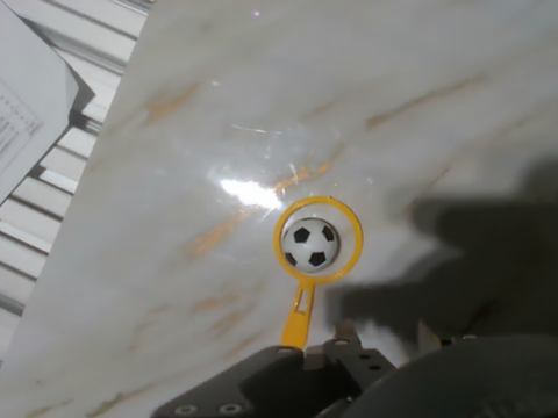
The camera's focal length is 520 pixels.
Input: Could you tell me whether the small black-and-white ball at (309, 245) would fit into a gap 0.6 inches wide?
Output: no
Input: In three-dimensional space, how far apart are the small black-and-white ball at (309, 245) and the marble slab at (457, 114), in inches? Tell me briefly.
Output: Just about 5 inches.
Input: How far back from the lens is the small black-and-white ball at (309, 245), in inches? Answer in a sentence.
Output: It's roughly 13 inches from the lens.
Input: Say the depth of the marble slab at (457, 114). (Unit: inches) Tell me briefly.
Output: Maybe 14 inches.
